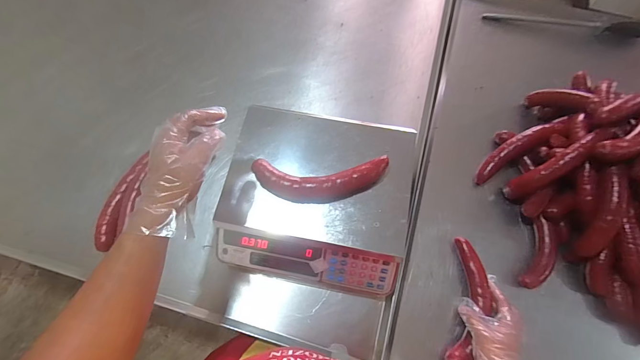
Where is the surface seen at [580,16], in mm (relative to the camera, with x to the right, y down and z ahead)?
(701, -440, 848)

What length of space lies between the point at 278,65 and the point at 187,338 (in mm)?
1165

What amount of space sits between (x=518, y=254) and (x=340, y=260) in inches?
15.41

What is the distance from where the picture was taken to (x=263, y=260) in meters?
0.613

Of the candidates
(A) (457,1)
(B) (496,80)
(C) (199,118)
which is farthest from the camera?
(A) (457,1)

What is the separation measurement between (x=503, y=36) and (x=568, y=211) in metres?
0.472

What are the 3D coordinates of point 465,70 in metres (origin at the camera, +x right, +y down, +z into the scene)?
(0.377, -0.283, 0.816)

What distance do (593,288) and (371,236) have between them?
18.66 inches

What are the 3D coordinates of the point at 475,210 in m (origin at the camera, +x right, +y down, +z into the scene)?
(0.343, 0.068, 0.696)

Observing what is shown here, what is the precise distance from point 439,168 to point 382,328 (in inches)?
14.40

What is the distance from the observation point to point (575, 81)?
0.739 m

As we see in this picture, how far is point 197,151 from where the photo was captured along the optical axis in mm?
429

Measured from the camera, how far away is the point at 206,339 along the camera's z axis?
4.378 ft

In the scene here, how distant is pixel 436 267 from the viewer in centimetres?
65.1

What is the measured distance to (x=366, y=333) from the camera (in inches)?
23.55

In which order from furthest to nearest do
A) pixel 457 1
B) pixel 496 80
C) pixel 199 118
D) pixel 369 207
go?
pixel 457 1
pixel 496 80
pixel 369 207
pixel 199 118

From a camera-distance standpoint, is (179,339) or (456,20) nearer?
(456,20)

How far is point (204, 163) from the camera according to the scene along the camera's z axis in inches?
16.98

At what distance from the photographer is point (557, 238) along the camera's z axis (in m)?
0.647

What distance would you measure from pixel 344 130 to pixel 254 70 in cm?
34.8

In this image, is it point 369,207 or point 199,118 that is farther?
point 369,207

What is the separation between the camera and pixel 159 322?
1286 millimetres
